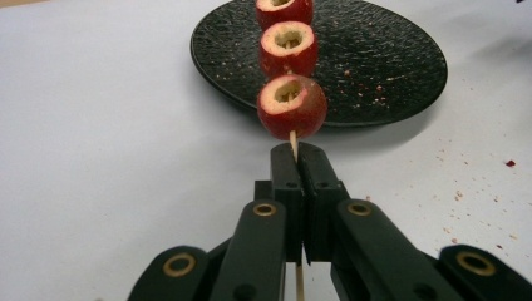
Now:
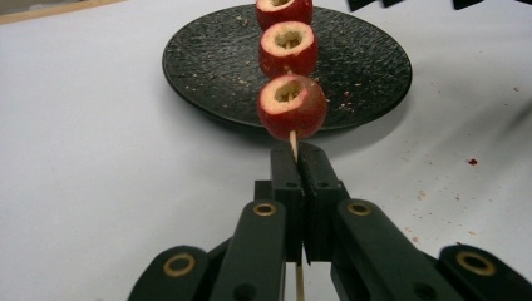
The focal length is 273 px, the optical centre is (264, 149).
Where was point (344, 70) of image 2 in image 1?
[374, 64]
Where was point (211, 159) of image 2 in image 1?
[242, 151]
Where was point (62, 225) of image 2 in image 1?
[95, 212]
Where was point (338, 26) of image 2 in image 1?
[367, 18]
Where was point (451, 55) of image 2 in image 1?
[482, 51]
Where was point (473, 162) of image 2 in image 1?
[511, 163]
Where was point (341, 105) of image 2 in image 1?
[375, 100]
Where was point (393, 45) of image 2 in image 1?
[425, 39]
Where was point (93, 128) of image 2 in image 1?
[120, 115]
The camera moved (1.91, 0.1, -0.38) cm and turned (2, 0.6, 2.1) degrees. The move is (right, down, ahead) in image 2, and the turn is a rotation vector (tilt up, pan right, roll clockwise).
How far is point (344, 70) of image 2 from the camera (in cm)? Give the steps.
In image 1: (374, 64)
Lens distortion: small
Corrected for the turn = (374, 64) rotated by (-2, -0.6, -2.1) degrees = (367, 71)
Parallax in x = 367 - 344 = 23 px
Pixels from centre = 367 - 264 = 103 px
Depth = (focal length * move right - pixels from centre * move ahead) / parallax = (273 * 1.91 - 103 * (-0.38)) / 23 = (521.43 - (-39.14)) / 23 = 560.57 / 23 = 24.4 cm
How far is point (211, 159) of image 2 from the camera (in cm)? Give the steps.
In image 1: (242, 151)
Lens distortion: small
Corrected for the turn = (242, 151) rotated by (-2, -0.6, -2.1) degrees = (239, 161)
Parallax in x = 239 - 211 = 28 px
Pixels from centre = 239 - 264 = -25 px
Depth = (focal length * move right - pixels from centre * move ahead) / parallax = (273 * 1.91 - (-25) * (-0.38)) / 28 = (521.43 - 9.5) / 28 = 511.93 / 28 = 18.3 cm
